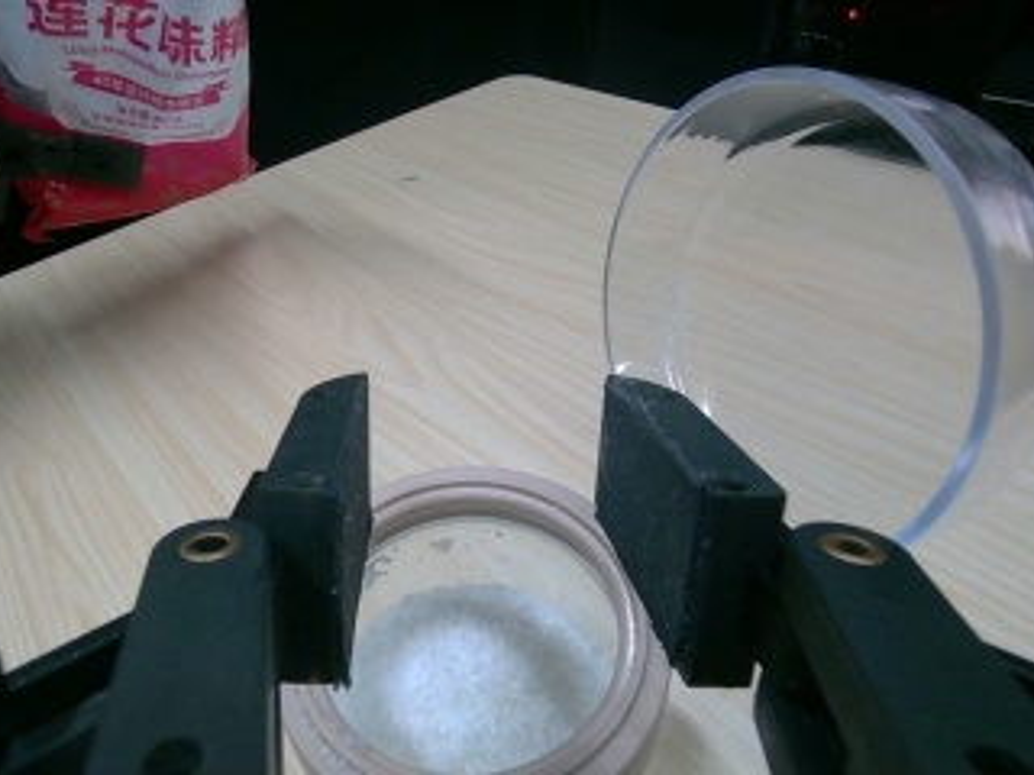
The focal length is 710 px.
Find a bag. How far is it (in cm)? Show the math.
Position in the image: (114, 69)
Opposite edges: (6, 119), (248, 108)
Size in the image = sqrt((248 - 6)**2 + (119 - 108)**2) = 242 px
Physical size ~ 11.7 cm
Depth = focal length * physical size / size in the image = 710 * 11.7 / 242 = 34.3 cm
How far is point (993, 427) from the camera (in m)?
0.080
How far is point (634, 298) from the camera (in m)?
0.148
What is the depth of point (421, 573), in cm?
16.2
